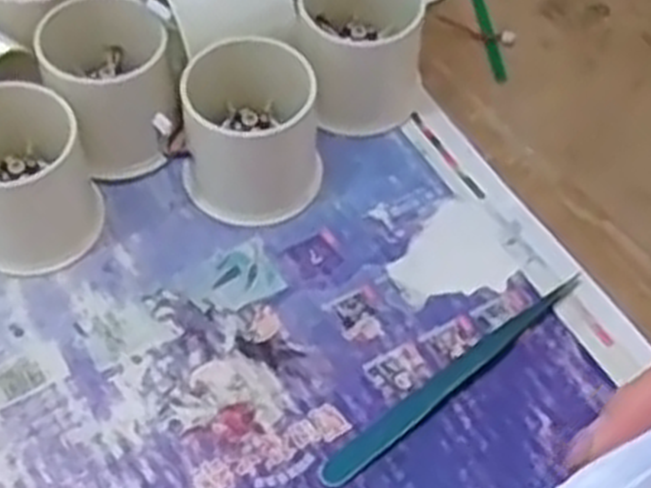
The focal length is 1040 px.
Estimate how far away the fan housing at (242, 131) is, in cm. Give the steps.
Edges: (251, 36), (251, 227)
Actual size ≈ 7.5 cm
Size in the image = 227 - 36 = 191 px
Distance = focal length × actual size / size in the image = 1040 × 7.5 / 191 = 40.8 cm
